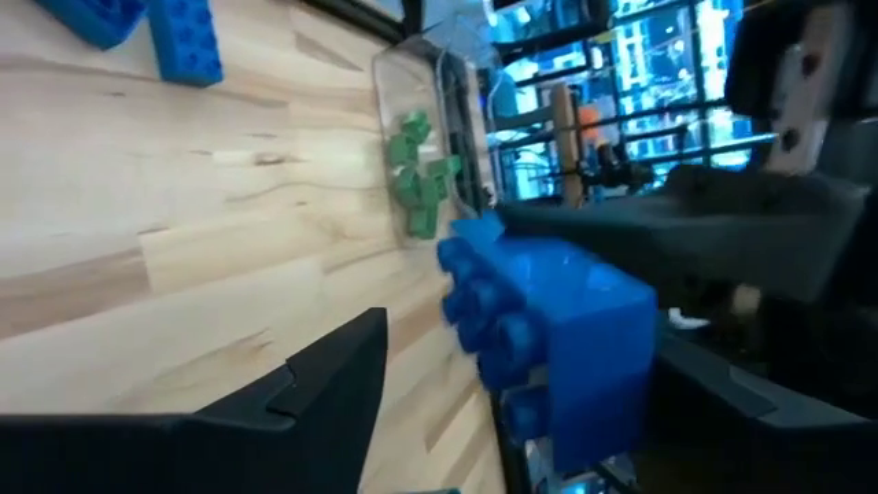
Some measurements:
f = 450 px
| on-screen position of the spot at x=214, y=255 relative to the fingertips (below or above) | above |
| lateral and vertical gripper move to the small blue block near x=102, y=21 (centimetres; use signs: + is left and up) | (+19, +9) |
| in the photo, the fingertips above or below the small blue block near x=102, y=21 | below |
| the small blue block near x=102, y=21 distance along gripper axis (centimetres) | 16 |
